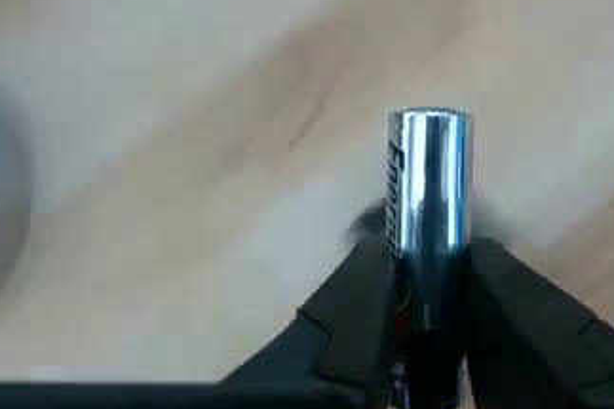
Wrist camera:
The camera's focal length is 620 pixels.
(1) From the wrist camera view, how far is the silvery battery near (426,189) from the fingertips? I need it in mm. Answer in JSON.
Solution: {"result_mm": 20}
